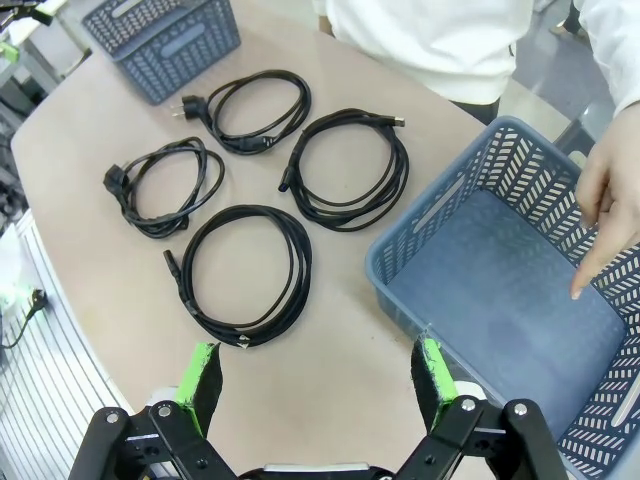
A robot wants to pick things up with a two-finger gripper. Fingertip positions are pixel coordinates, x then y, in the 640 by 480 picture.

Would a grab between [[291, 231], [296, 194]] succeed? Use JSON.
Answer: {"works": false, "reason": "finger_hits_object"}

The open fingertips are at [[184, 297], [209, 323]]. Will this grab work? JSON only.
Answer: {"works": false, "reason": "too_narrow"}

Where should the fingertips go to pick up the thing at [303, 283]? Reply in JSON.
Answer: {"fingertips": [[274, 241], [300, 212]]}

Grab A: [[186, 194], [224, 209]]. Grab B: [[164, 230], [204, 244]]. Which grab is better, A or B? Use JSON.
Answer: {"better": "A", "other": "finger_hits_object"}

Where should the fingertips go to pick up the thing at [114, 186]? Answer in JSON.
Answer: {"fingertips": [[191, 160], [211, 141]]}

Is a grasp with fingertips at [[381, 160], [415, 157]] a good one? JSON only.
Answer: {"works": true}

